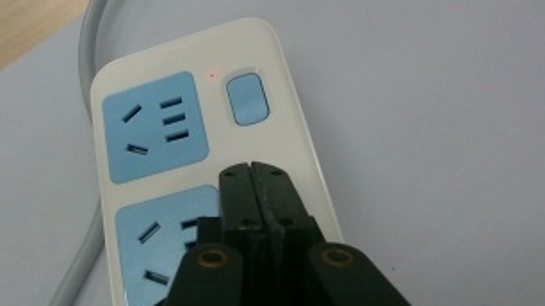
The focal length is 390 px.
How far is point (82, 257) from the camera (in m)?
0.150
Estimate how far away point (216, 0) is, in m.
0.181
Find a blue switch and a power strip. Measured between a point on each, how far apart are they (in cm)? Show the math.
Blue switch: pixel (246, 96), depth ≈ 12.8 cm
Power strip: pixel (198, 134), depth ≈ 12.7 cm
Gap in the image plane ≈ 2.0 cm
Depth gap = 12.8 - 12.7 = 0.1 cm
Total distance = √(gap in the image plane² + depth gap²) = √(2.0² + 0.1²) = 2.0 cm
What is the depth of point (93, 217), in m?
0.153
